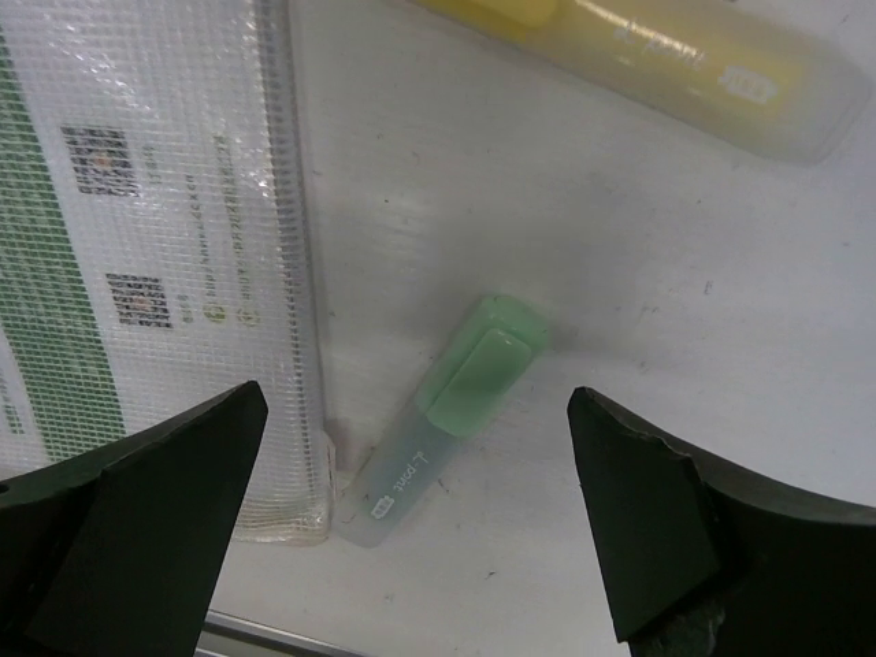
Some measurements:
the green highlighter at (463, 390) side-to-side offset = 1.4 centimeters right
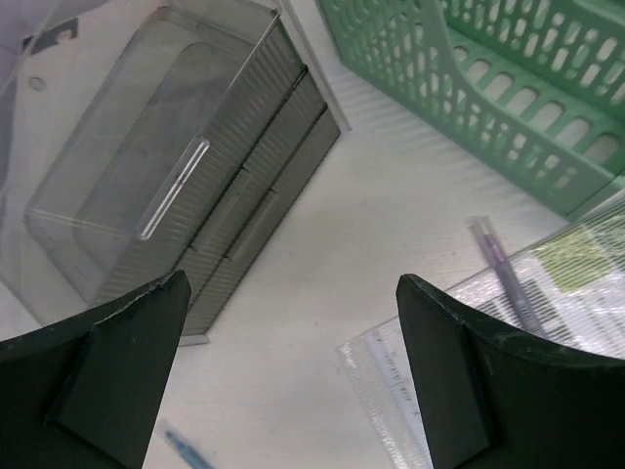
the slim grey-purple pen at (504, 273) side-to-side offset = 16.1 centimeters right
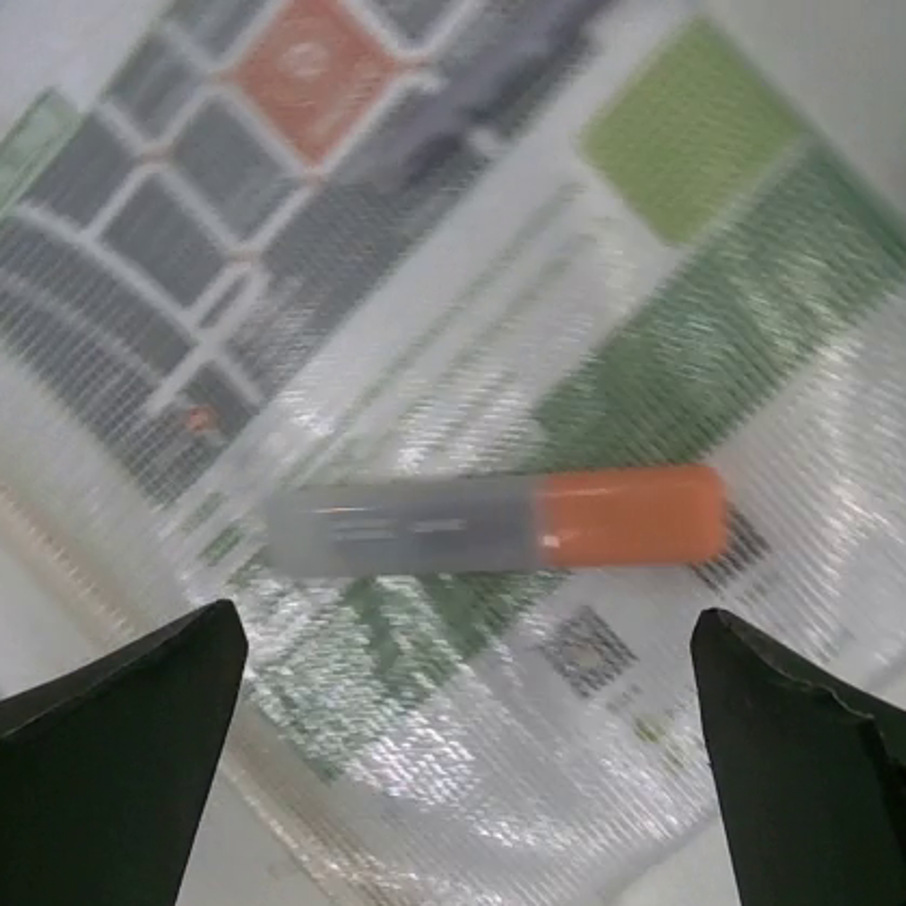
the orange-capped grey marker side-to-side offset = 0.6 centimeters right
